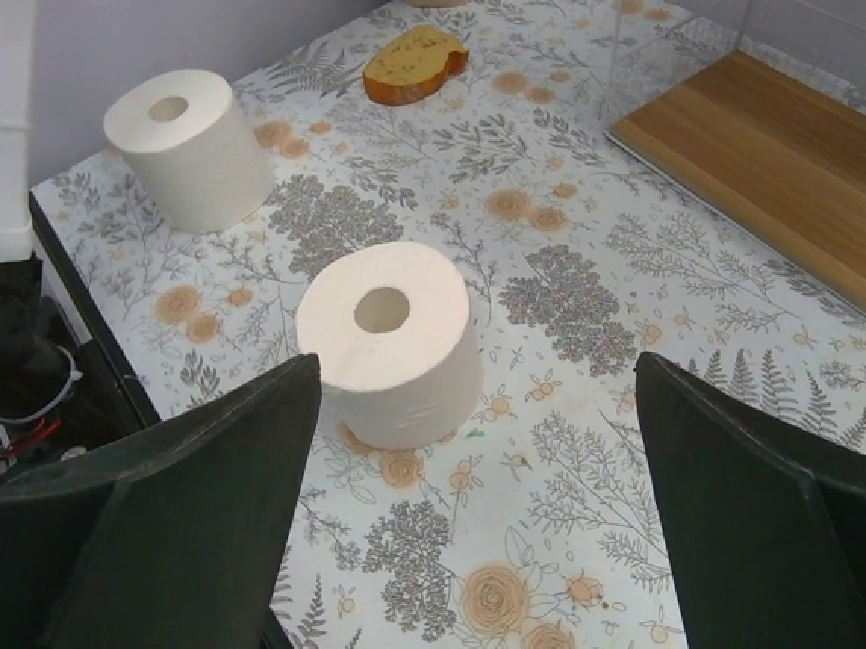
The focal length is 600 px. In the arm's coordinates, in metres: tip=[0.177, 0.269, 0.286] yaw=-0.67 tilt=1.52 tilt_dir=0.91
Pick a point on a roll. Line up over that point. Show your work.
Roll: pixel (180, 130)
Where the gripper would land: (521, 586)
Error right in the picture ≈ -0.265 m
Error up in the picture ≈ 0.323 m
Picture right, in the arm's axes = (cos(yaw), sin(yaw)) = (cos(-0.67), sin(-0.67)) = (0.784, -0.621)
Picture up, in the arm's axes = (-sin(yaw), cos(yaw)) = (0.621, 0.784)
Move = error right * picture right + error up * picture up = -0.265 * (0.784, -0.621) + 0.323 * (0.621, 0.784) = (-0.007, 0.418) m
Goal = tip + move = (0.177, 0.269) + (-0.007, 0.418) = (0.170, 0.687) m
Length of the move = sqrt((-0.007)^2 + 0.418^2) = 0.418 m
Lined up before the move (within 0.02 m)? 0.418 >= 0.02, so no
